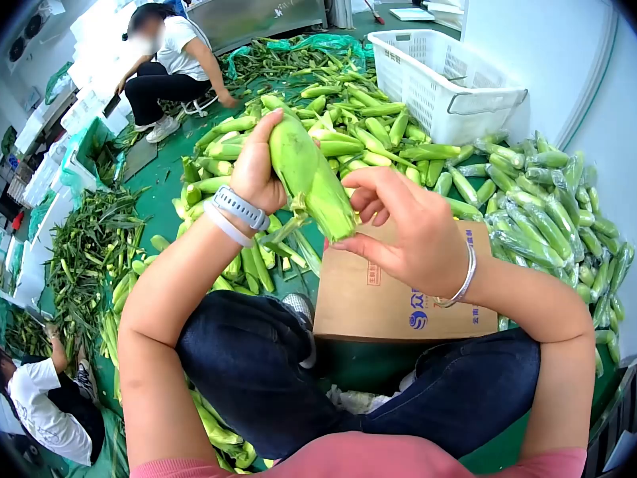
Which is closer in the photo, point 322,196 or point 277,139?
point 322,196

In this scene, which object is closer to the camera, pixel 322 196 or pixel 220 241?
pixel 322 196

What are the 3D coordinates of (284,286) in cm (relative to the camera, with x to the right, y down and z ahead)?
(-10.8, 15.1, 75.7)

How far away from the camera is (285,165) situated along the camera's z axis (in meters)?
0.215

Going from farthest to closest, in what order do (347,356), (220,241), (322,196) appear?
1. (347,356)
2. (220,241)
3. (322,196)

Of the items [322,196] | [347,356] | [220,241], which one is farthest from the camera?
[347,356]

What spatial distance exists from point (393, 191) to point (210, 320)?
0.237 m

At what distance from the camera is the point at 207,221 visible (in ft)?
0.724

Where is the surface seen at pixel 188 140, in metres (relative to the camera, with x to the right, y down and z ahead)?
(-0.789, -0.595, 1.253)

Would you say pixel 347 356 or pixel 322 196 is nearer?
pixel 322 196

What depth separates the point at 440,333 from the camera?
460 mm

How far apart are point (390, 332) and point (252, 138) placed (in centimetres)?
44.6

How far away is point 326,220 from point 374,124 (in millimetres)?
883

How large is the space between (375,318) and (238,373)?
0.317 meters

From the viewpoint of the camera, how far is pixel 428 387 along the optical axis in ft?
1.002

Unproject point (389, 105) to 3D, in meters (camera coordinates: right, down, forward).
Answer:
(0.318, -0.597, 0.949)

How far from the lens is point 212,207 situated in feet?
0.732

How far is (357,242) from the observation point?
0.612ft

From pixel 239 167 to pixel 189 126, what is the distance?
1509 millimetres

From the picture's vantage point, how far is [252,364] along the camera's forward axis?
0.273 metres

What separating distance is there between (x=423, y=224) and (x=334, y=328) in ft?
1.298

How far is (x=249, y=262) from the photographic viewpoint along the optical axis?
0.760 meters

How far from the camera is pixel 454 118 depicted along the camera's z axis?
741mm
